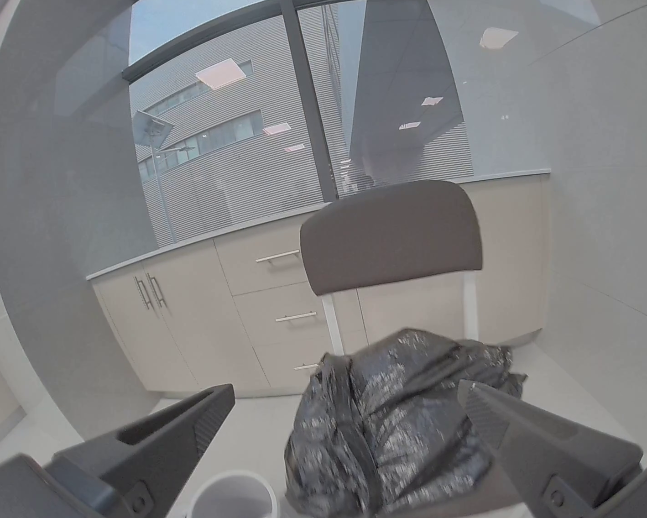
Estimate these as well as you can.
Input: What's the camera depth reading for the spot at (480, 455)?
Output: About 8 inches.
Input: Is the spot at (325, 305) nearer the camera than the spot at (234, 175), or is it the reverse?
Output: The spot at (325, 305).
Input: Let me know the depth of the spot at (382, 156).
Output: About 46 inches.
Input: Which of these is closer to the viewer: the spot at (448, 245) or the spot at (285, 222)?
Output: The spot at (448, 245).
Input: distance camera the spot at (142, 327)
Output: About 36 inches.
